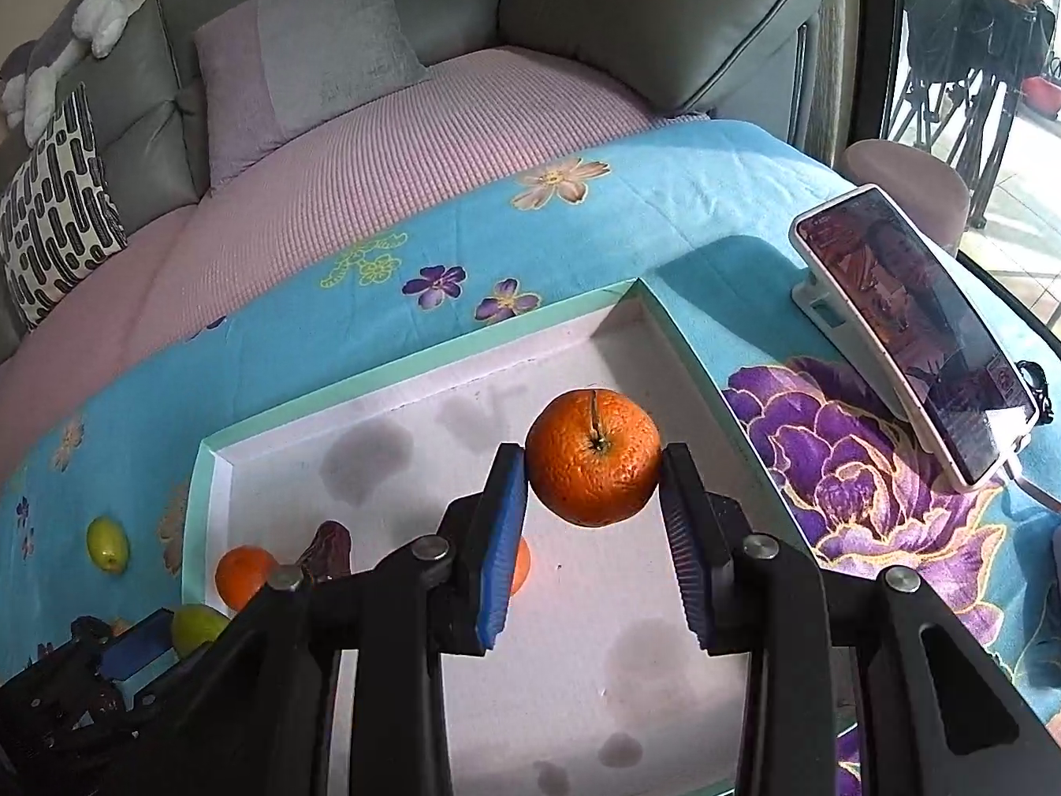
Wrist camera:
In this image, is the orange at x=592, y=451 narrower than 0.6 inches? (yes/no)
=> No
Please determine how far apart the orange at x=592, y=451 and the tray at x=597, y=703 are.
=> Just about 5 inches.
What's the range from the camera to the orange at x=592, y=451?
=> Looks like 4 inches.
